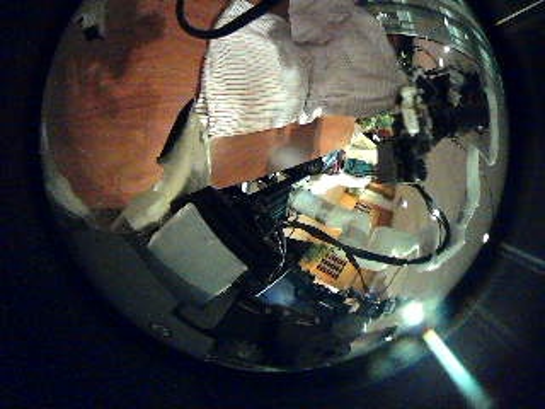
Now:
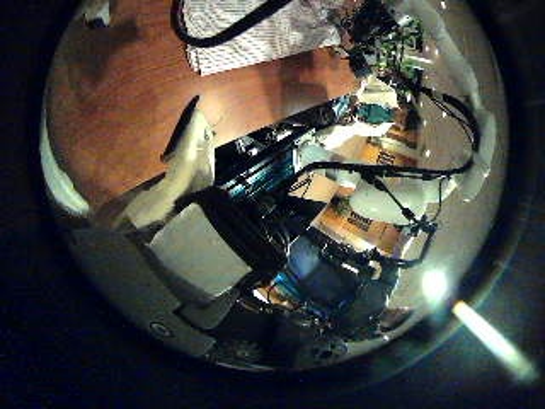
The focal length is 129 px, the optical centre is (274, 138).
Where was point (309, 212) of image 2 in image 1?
[296, 250]
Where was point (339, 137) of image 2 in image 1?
[325, 184]
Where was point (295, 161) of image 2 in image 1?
[289, 202]
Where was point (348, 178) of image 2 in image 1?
[335, 222]
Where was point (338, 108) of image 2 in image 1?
[326, 159]
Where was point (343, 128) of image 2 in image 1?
[329, 177]
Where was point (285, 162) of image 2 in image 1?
[281, 202]
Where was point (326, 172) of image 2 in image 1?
[315, 215]
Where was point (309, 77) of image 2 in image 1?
[318, 135]
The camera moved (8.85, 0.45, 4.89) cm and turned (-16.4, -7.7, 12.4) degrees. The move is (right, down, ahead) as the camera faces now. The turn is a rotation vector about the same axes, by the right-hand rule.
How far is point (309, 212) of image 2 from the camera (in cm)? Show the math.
In image 1: (296, 250)
Lens distortion: too large to triangulate
Depth by eye ≈ 38.7 cm
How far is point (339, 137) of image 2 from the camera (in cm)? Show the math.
In image 1: (325, 184)
Lens distortion: small
Corrected for the turn = (325, 184) rotated by (16.4, 7.7, -12.4) degrees = (348, 133)
Parallax in x = 348 - 339 = 9 px, too small to triangulate
Depth by eye ≈ 83.8 cm
